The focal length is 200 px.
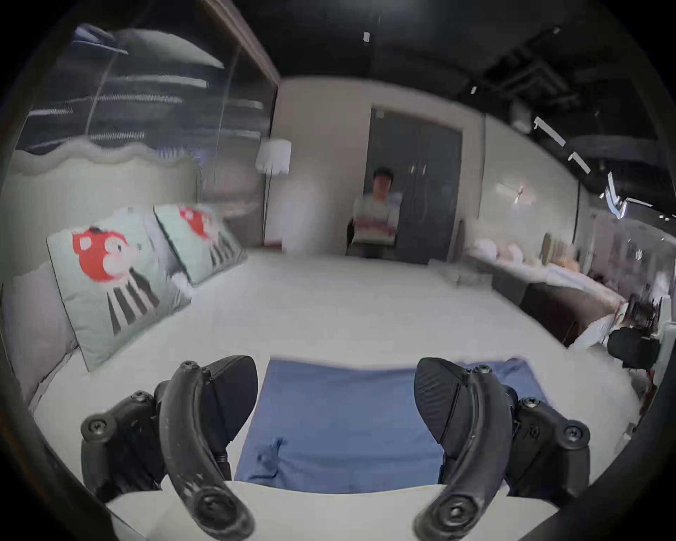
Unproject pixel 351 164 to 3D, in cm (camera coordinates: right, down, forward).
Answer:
(16.5, -140.6, 242.5)

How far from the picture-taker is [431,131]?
2.24 metres

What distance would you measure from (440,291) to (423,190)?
218.4 cm

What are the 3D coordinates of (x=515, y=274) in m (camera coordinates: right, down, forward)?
(1.800, 0.043, 1.510)

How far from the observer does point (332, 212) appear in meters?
2.61

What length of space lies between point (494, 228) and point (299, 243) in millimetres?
2981

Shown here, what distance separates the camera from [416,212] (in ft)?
8.64

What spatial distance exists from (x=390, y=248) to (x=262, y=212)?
5.966ft

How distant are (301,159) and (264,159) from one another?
80.5cm

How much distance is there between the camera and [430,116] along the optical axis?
215.0 cm

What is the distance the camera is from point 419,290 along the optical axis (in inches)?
34.09

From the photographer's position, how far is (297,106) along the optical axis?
7.077 feet

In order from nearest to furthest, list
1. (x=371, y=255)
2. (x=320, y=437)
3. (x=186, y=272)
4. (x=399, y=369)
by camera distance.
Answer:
(x=320, y=437), (x=399, y=369), (x=186, y=272), (x=371, y=255)

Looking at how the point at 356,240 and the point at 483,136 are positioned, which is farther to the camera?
the point at 483,136

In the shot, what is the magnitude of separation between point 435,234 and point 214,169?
287.4cm

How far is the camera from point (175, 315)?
1.519 ft

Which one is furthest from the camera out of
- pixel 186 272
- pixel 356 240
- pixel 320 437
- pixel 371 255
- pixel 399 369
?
pixel 356 240

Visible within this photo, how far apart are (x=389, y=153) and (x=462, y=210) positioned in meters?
1.39

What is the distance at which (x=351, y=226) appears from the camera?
6.028ft

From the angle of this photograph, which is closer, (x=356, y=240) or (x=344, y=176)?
(x=356, y=240)

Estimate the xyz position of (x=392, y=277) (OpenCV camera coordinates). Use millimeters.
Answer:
(276, 38, 1008)

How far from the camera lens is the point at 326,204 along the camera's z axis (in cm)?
257.5

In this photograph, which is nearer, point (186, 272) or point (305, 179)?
point (186, 272)
